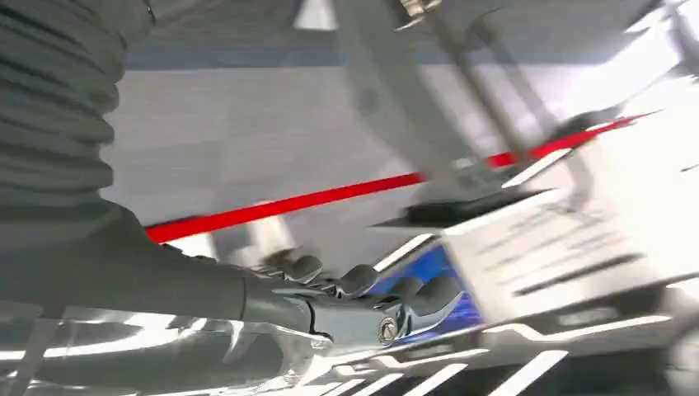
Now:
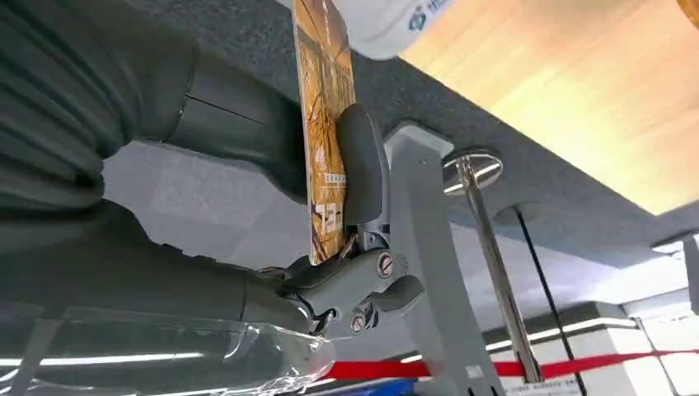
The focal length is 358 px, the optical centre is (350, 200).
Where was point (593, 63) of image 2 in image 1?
out of view
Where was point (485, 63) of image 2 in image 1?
out of view
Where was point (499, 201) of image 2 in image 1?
[460, 21]
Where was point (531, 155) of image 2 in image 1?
out of view
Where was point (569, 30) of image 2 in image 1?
out of view
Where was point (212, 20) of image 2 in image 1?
out of view
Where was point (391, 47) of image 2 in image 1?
out of view
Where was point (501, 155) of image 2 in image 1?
out of view
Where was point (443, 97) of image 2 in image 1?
out of view
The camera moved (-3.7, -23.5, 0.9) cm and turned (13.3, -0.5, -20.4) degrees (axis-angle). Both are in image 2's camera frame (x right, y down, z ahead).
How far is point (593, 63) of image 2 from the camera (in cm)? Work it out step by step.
Match in image 1: out of view, so can't triangulate
Estimated depth ≈ 23.4 cm
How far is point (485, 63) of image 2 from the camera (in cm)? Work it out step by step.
Match in image 1: out of view, so can't triangulate
Estimated depth ≈ 22.6 cm
